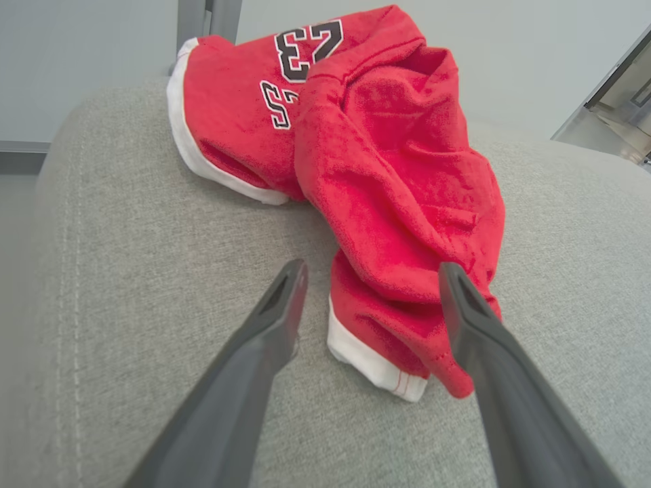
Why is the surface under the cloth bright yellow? The surface under the cloth is actually grey, not yellow.
how far away is point (283, 49) from the camera in this shot Approx. 174 millimeters
Compute the depth of point (369, 120) in camera coordinates. Approx. 147 millimeters
Give me the range from the camera to point (131, 315). Approx. 147 millimeters
I want to know how far the seat near (130, 306) is from the camera. Approx. 150 millimeters
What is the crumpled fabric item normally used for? Wearing as clothing
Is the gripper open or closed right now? It is open
